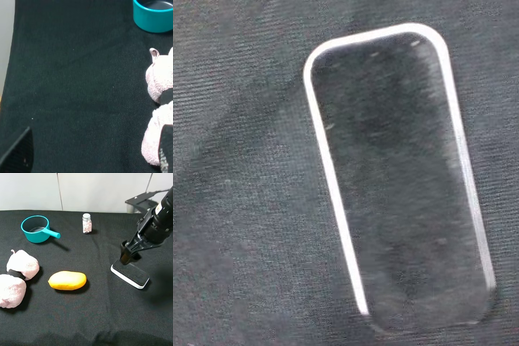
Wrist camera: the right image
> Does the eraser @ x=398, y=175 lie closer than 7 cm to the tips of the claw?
No.
